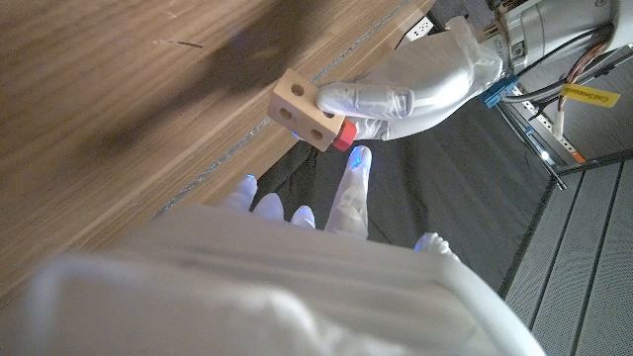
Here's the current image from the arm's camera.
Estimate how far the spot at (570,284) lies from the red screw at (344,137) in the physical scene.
~186.8 centimetres
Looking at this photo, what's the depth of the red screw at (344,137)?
~19.4 centimetres
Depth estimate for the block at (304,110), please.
~17.4 centimetres
